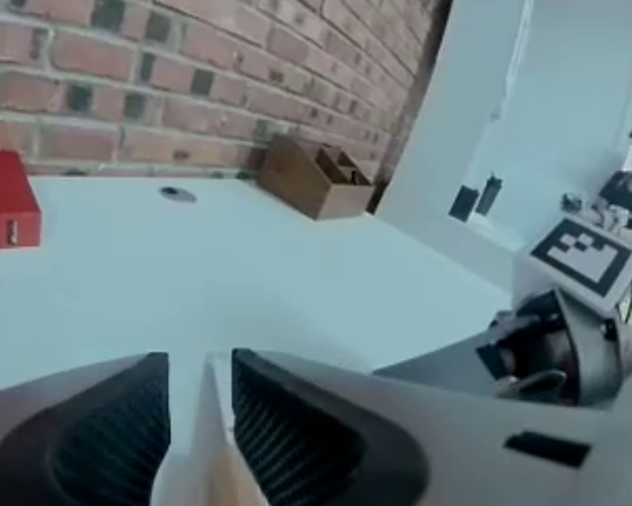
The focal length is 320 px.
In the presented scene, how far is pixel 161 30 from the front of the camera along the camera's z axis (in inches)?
12.68

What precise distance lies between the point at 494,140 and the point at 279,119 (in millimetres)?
1519

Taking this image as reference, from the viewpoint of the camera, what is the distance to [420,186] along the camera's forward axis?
1.19m

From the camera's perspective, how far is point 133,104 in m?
0.35

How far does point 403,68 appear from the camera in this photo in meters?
1.00

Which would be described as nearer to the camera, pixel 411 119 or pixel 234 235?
pixel 234 235

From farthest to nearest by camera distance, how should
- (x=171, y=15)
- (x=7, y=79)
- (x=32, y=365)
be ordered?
(x=171, y=15) > (x=7, y=79) > (x=32, y=365)

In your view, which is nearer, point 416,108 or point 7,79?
point 7,79

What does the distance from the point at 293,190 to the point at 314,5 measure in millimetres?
375

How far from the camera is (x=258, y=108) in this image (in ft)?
1.83

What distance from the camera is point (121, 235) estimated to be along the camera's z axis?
0.28 metres

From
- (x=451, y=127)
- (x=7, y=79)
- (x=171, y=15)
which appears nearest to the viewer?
(x=7, y=79)

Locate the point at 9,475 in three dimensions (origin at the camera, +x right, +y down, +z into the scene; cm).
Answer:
(-4.8, 4.3, 3.4)

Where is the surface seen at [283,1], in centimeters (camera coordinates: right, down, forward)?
(-2.7, -43.8, 46.3)

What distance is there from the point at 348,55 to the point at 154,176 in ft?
1.84

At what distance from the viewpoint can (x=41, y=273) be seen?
180 millimetres

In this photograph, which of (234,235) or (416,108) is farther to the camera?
(416,108)

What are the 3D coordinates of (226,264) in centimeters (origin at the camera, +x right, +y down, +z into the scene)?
(-9.0, 1.3, 32.0)

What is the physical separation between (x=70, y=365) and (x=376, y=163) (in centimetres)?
117.3

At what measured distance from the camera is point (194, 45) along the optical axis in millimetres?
377

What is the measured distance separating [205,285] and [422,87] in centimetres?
129.8

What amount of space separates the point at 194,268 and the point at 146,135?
0.25 m

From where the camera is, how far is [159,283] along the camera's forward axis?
24.5 cm
